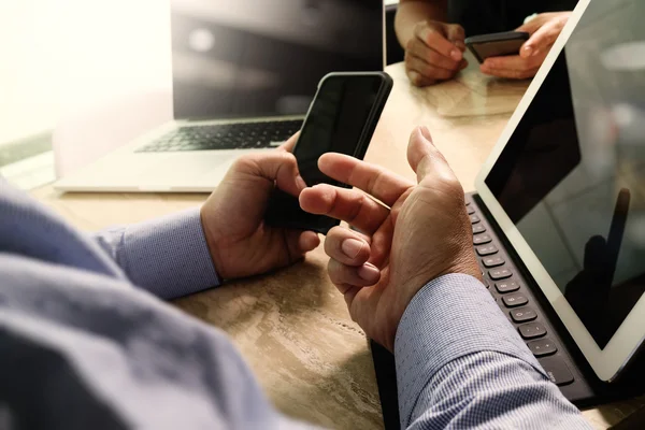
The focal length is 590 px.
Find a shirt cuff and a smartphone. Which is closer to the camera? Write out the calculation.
Shirt cuff: at (449, 333), depth ≈ 36.8 cm
Smartphone: at (331, 134), depth ≈ 52.3 cm
Comparison: 36.8 < 52.3
Answer: shirt cuff
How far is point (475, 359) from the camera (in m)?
0.350
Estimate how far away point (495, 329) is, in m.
0.364
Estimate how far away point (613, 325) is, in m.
0.357
